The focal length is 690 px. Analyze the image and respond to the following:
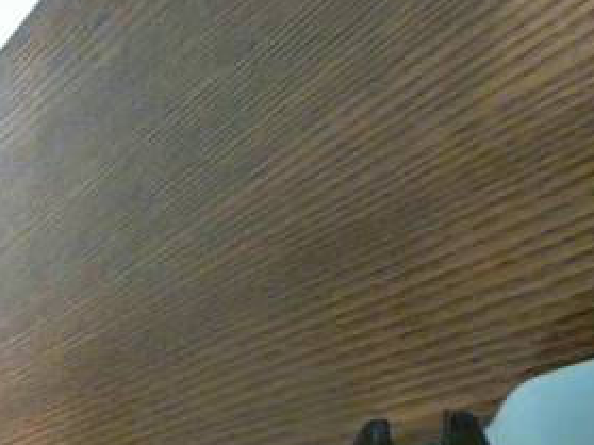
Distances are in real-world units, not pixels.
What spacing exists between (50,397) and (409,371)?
15.1 centimetres

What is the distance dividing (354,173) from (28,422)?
17.4cm

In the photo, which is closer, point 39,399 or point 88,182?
point 88,182

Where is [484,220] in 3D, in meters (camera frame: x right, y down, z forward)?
(0.034, 0.000, 0.122)

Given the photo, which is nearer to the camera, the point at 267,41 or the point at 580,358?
the point at 580,358

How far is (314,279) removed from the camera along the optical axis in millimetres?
154

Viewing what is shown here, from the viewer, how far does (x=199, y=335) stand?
0.604 ft

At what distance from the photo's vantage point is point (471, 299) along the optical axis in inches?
4.95

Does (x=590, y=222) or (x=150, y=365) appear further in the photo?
(x=150, y=365)

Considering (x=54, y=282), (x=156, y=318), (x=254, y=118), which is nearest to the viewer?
(x=254, y=118)

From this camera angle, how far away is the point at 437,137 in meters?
0.13

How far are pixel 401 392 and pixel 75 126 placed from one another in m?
0.13

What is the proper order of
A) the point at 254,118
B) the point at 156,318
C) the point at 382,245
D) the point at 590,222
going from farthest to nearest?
the point at 156,318 > the point at 254,118 > the point at 382,245 > the point at 590,222

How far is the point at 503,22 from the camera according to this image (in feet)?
0.38

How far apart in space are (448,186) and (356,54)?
3.4 cm

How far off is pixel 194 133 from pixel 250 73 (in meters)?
0.03

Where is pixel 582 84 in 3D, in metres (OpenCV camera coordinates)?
(0.047, -0.023, 0.107)

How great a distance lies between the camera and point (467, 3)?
0.396 ft

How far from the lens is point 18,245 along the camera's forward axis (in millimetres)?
250

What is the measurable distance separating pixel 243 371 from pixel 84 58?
104 millimetres

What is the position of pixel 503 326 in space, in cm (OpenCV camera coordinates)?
(3.7, 1.9, 12.1)

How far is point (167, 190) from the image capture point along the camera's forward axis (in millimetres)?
188

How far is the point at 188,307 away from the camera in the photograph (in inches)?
7.32
